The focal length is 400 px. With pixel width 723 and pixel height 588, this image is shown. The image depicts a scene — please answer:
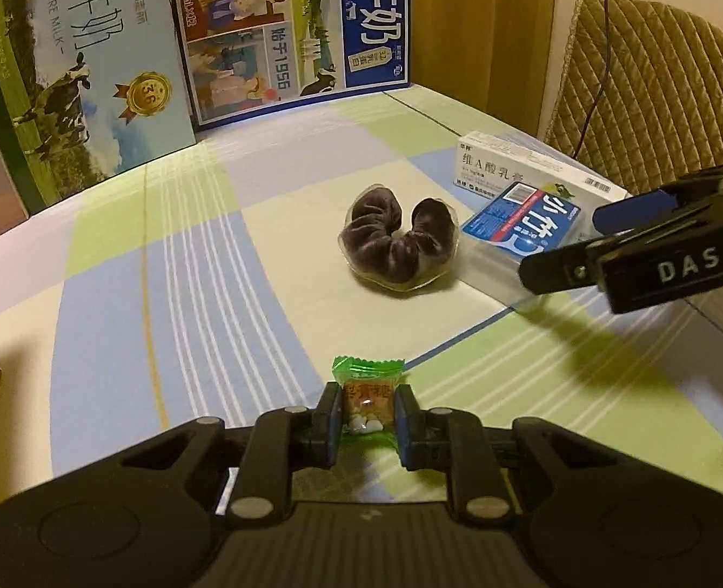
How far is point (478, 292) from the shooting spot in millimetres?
219

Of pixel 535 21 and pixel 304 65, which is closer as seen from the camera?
pixel 304 65

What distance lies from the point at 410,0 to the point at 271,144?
10.60 inches

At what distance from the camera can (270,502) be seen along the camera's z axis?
6.2cm

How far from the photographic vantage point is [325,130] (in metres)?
0.387

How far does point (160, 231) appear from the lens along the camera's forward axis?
0.273m

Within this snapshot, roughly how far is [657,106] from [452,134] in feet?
1.608

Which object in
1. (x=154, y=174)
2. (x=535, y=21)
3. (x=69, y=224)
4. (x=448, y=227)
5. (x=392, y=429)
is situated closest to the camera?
(x=392, y=429)

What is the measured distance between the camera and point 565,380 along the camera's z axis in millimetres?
174

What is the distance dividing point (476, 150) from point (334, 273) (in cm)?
13.6

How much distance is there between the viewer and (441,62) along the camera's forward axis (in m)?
0.608

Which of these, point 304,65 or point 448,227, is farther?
point 304,65

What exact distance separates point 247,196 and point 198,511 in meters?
0.276

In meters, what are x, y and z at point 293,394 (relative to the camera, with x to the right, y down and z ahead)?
(-0.031, 0.045, 0.177)

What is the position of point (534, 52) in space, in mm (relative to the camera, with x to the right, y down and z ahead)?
(370, -524, 704)

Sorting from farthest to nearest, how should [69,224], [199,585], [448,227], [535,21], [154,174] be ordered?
1. [535,21]
2. [154,174]
3. [69,224]
4. [448,227]
5. [199,585]

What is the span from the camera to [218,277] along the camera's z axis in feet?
0.769

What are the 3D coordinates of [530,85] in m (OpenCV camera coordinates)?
(0.375, -0.466, 0.760)

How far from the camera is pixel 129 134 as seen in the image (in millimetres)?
337

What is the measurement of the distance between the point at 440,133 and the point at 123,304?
1.056 feet

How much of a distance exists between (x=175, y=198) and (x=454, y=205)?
0.225 meters

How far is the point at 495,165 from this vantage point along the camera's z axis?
0.866 ft
